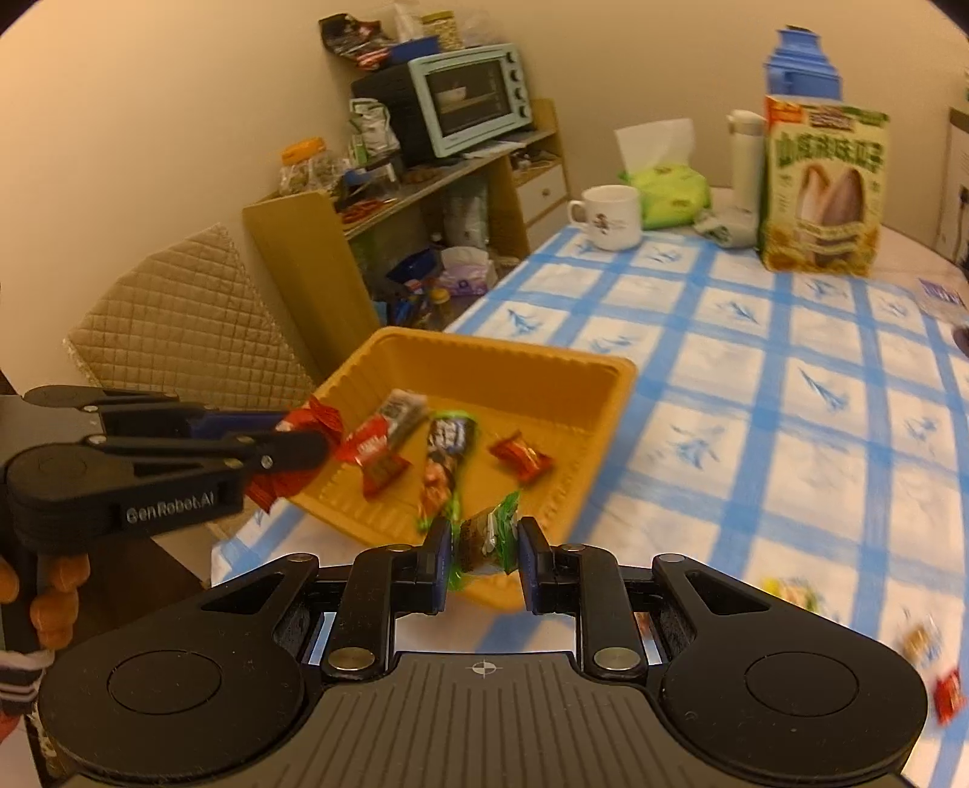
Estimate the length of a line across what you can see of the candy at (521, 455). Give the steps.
Physical span ≈ 4.0 cm
Opposite edges: (505, 439), (539, 474)
Span in pixels = √((539 − 505)² + (474 − 439)²) = 49 px
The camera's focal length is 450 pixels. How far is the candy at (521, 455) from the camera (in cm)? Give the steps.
Depth = focal length × physical span ÷ span in pixels = 450 × 4.0 ÷ 49 = 36.7 cm
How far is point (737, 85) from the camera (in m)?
0.806
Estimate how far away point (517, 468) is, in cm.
36.5
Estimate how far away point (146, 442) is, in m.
0.127
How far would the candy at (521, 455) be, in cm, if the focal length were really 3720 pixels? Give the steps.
Depth = focal length × physical span ÷ span in pixels = 3720 × 4.0 ÷ 49 = 303.7 cm
